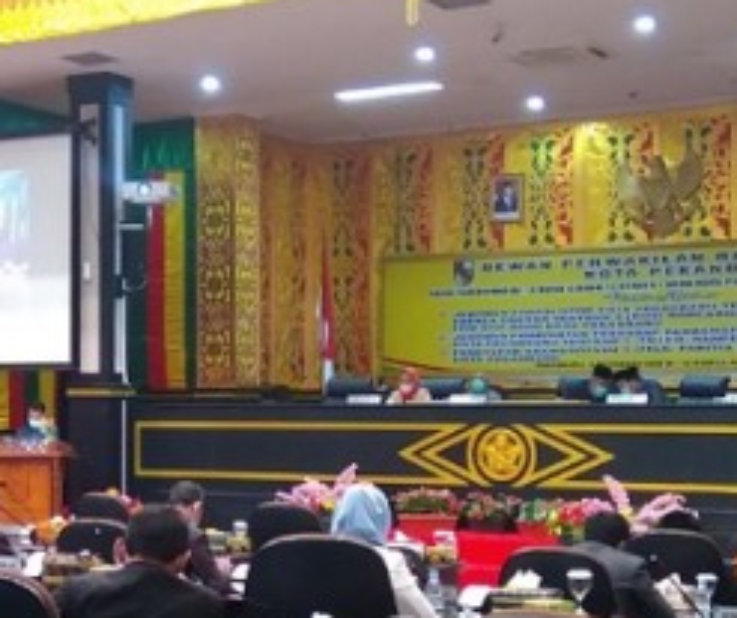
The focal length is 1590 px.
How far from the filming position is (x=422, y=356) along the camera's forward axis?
47.0 ft

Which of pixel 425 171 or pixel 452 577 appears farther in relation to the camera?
pixel 425 171

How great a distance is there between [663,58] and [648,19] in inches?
49.5

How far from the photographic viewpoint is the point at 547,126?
13524 millimetres

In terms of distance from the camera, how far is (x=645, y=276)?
13.4m

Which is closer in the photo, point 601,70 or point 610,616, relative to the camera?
point 610,616

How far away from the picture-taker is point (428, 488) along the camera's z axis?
32.6 ft

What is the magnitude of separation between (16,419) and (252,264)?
2205 millimetres

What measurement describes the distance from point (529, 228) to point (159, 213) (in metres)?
3.24

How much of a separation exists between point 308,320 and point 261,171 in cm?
143

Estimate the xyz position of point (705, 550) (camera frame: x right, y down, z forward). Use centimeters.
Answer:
(111, 80, 529)

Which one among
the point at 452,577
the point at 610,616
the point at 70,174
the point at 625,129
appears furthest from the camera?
the point at 625,129

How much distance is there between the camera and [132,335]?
12203 mm

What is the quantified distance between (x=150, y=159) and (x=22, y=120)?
1.11 m

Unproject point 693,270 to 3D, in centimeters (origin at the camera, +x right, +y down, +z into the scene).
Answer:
(261, -30, 1318)

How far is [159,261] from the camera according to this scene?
40.6 ft

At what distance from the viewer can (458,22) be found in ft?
32.3

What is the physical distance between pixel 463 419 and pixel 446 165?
4.42 metres

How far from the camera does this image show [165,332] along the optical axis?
12.2m

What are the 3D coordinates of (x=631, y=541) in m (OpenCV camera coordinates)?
(0.89, 0.80, 5.46)

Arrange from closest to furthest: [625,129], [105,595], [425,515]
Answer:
1. [105,595]
2. [425,515]
3. [625,129]

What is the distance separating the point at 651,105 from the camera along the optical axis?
12943 mm

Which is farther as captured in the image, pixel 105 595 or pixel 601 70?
pixel 601 70
